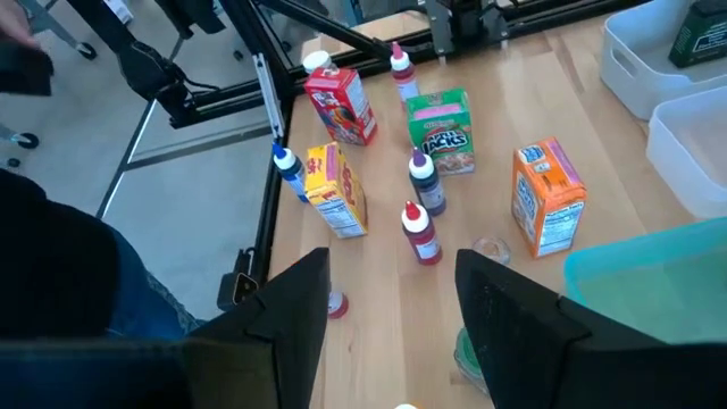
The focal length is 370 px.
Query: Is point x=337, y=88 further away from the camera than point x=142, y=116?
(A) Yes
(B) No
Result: B
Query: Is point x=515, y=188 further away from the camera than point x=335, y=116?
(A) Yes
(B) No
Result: B
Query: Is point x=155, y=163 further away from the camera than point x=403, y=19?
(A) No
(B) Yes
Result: B
